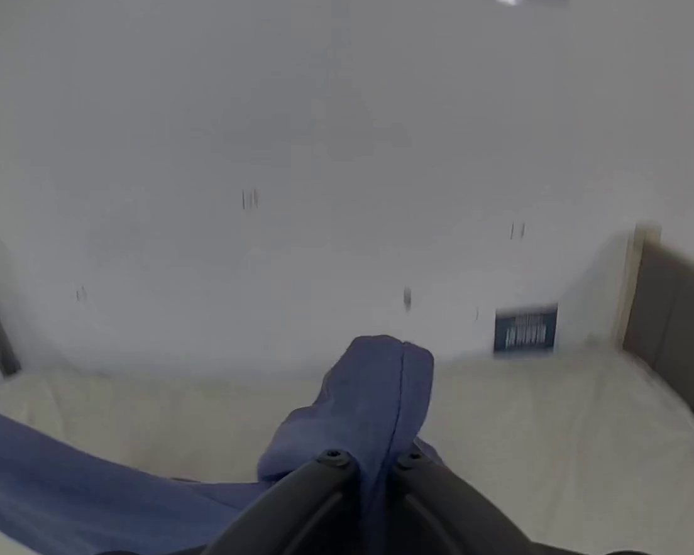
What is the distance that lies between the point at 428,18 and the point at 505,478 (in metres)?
0.90

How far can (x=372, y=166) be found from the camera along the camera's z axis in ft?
2.42

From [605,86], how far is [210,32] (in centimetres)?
92.1

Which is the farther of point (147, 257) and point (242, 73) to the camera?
point (147, 257)

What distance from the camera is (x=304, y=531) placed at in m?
0.06

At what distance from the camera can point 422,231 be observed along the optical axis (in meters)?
0.78

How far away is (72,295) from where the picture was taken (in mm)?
931

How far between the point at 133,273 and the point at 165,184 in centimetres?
27.3

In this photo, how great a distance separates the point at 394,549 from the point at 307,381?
0.78 metres

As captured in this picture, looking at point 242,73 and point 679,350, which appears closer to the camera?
point 679,350

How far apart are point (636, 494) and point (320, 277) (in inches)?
30.42

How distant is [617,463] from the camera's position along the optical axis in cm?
43.4

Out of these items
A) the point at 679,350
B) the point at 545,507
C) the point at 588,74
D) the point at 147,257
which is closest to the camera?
the point at 545,507

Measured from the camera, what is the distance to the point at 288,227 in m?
0.80

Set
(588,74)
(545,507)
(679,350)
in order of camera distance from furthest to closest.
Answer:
(588,74) > (679,350) > (545,507)

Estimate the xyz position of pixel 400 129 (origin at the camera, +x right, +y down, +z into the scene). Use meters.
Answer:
(0.109, -0.313, 0.706)

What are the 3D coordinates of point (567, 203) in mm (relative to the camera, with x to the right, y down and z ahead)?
(511, -176, 718)

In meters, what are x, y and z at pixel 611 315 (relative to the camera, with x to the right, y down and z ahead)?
(0.712, 0.102, 0.785)

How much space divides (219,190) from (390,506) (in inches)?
31.64

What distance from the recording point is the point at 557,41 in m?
0.60

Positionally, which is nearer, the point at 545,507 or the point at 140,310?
the point at 545,507

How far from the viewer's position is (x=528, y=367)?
0.76 meters

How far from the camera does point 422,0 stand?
602 mm
